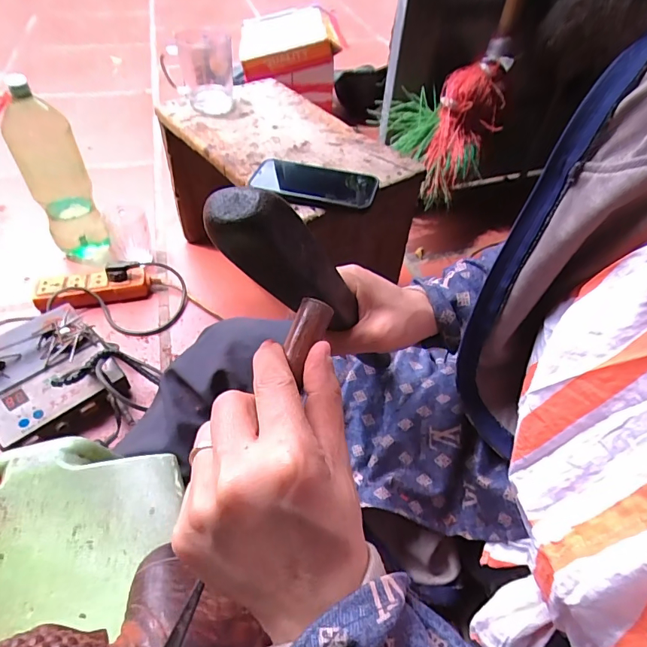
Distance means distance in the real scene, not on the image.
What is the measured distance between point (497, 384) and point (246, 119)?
0.58 metres

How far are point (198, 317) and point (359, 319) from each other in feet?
1.73

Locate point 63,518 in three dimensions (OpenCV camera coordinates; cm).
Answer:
(-19.2, 14.4, 32.5)

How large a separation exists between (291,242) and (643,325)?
18.4cm

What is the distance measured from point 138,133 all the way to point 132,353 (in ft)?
2.11

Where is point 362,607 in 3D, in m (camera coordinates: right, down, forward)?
(0.015, 0.111, 0.173)

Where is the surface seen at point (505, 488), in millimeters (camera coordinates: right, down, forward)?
(142, 128, 343)

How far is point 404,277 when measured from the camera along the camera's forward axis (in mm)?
902

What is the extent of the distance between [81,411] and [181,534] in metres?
0.54

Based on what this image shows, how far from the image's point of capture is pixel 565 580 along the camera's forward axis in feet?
0.75

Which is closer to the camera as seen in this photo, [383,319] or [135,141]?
[383,319]

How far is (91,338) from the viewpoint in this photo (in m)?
0.65

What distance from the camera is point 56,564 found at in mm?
307

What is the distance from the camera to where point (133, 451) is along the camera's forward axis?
0.48 m

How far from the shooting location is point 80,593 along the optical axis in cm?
29.5

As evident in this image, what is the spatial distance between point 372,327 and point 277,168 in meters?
0.34

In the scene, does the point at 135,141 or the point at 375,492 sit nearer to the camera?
the point at 375,492

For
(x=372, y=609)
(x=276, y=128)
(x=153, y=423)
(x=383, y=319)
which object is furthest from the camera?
(x=276, y=128)

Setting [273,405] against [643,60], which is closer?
[273,405]

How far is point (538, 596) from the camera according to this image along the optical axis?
0.29 m

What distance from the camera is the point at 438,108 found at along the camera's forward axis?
827 millimetres

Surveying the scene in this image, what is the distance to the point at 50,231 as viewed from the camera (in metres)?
0.83

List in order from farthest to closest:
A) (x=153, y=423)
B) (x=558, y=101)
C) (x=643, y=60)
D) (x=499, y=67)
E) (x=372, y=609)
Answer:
(x=558, y=101) > (x=499, y=67) > (x=153, y=423) > (x=643, y=60) > (x=372, y=609)
